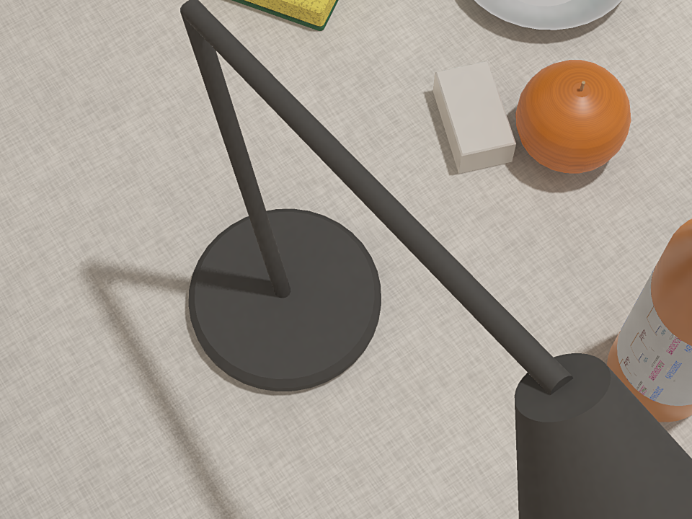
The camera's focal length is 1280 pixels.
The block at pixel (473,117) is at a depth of 37.8 in.
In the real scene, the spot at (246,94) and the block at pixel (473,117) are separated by 7.1 in, point to point.
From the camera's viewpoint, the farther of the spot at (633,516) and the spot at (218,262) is the spot at (218,262).
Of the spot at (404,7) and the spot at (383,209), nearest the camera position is the spot at (383,209).
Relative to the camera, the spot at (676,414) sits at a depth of 34.7 in.
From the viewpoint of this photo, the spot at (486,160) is 38.0 in away.
